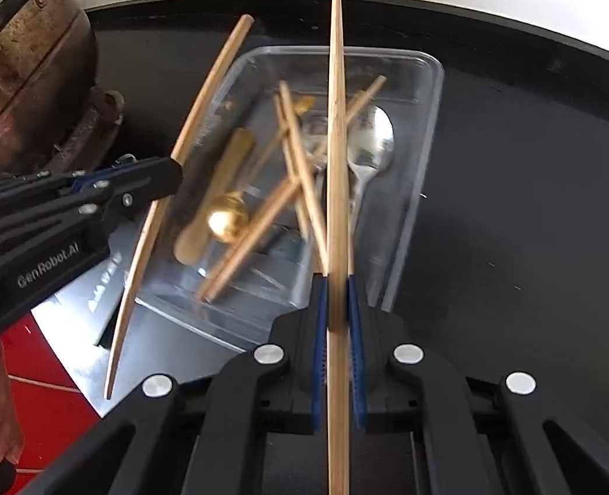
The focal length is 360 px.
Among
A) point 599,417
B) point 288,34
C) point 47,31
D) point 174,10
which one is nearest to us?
point 599,417

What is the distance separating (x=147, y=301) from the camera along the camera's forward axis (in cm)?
32.1

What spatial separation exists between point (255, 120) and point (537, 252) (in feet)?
0.972

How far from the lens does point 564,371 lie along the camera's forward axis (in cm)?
20.2

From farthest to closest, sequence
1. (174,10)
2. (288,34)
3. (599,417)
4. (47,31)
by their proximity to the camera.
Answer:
(174,10) → (288,34) → (47,31) → (599,417)

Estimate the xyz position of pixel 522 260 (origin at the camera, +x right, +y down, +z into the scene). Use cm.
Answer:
(16.6, 1.4, 24.2)

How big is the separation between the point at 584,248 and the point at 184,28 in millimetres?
637

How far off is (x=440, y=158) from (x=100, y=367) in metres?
0.392

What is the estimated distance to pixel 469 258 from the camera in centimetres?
25.6

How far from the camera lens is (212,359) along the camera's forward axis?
0.946 feet

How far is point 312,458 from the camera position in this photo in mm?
237

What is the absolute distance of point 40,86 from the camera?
30.0 centimetres

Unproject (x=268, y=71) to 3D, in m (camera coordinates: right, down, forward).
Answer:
(-0.042, -0.187, 0.353)

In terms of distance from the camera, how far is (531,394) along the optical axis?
0.061 m

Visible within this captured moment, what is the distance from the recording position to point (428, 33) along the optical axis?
1.122 feet

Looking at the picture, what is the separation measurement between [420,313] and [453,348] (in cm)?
3.7

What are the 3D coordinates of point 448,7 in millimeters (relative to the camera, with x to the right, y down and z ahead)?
(155, -258, 307)

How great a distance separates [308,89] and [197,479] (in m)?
0.374

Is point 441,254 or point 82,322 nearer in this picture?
point 441,254

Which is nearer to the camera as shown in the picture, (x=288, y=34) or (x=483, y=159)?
(x=483, y=159)

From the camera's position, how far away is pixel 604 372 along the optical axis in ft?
0.620

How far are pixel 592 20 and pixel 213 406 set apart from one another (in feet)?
1.384
